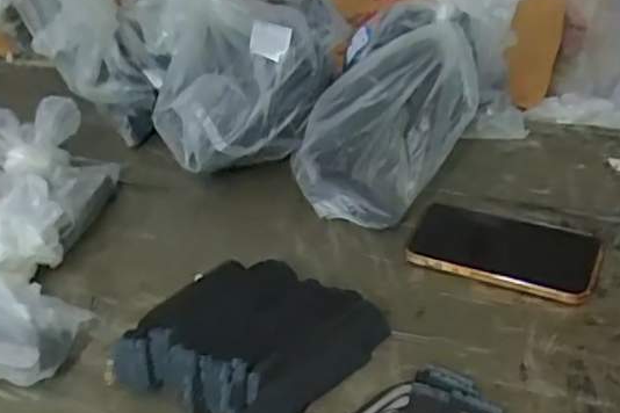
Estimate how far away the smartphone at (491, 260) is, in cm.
56.8
